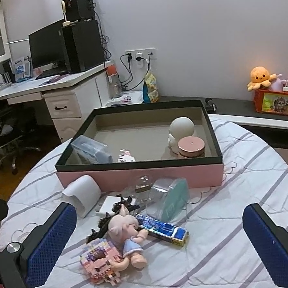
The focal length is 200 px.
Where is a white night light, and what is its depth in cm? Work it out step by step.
Pixel: (181, 128)
Opposite edges: (168, 146), (189, 118)
Span in pixels = √((189 - 168)² + (146 - 118)²) = 35 px
True span ≈ 6.6 cm
Distance = focal length · true span / span in pixels = 200 · 6.6 / 35 = 37.7 cm
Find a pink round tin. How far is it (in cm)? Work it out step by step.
Pixel: (190, 147)
Opposite edges: (178, 146), (205, 146)
Span in pixels = 205 - 178 = 27 px
True span ≈ 4.3 cm
Distance = focal length · true span / span in pixels = 200 · 4.3 / 27 = 31.9 cm
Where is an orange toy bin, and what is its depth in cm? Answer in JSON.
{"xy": [280, 101], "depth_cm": 108.1}
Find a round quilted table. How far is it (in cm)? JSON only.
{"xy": [194, 282], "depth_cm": 18.9}
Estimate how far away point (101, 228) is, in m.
0.249
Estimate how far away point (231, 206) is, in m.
0.274
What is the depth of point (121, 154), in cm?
34.3
